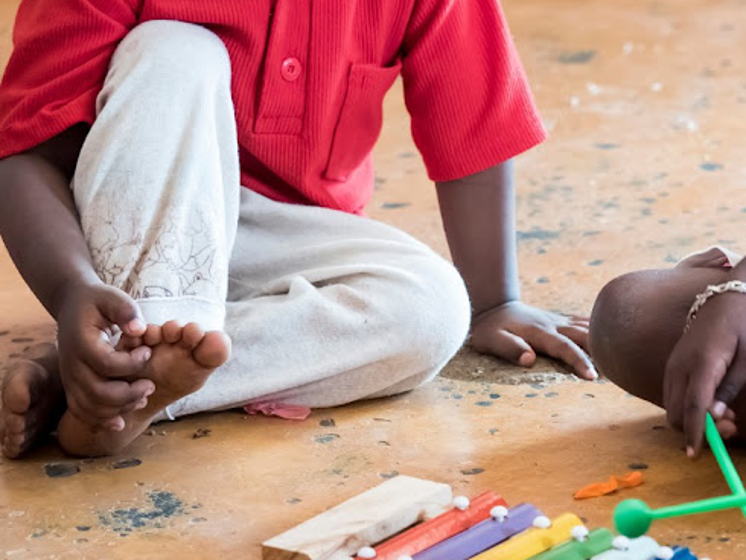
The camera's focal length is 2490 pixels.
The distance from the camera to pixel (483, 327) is 1.85 metres.
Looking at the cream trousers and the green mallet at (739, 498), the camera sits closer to the green mallet.
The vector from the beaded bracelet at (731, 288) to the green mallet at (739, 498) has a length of 0.23 metres.
